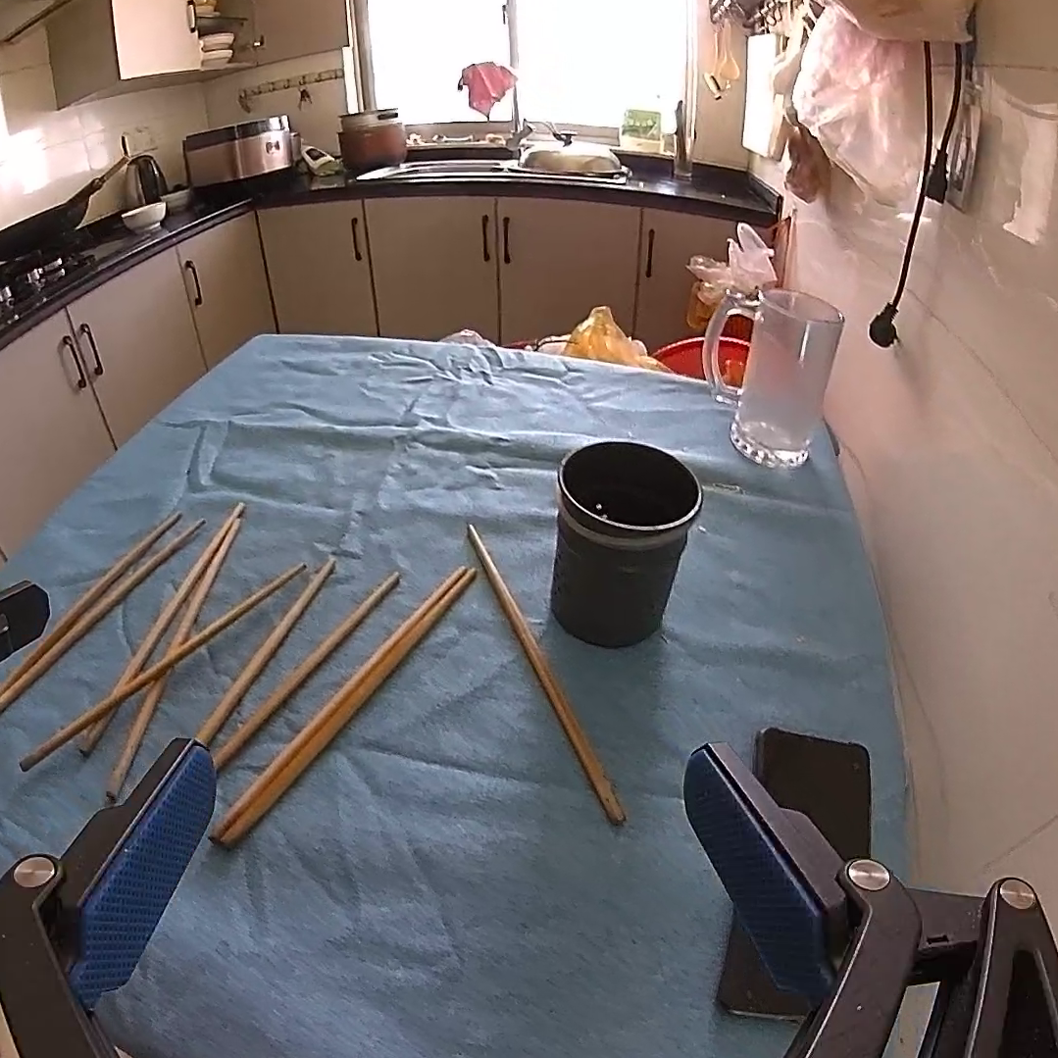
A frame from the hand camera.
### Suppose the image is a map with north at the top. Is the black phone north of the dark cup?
no

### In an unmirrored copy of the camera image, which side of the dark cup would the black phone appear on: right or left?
right

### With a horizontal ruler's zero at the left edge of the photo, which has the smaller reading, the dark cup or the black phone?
the dark cup

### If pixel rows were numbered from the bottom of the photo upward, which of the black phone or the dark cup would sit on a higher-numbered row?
the dark cup

